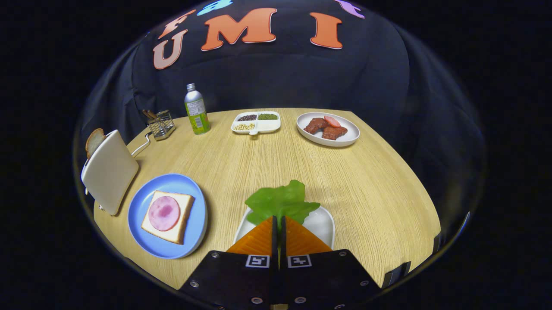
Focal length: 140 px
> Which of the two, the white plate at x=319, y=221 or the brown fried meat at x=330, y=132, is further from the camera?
the brown fried meat
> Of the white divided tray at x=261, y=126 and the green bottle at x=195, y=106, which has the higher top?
the green bottle
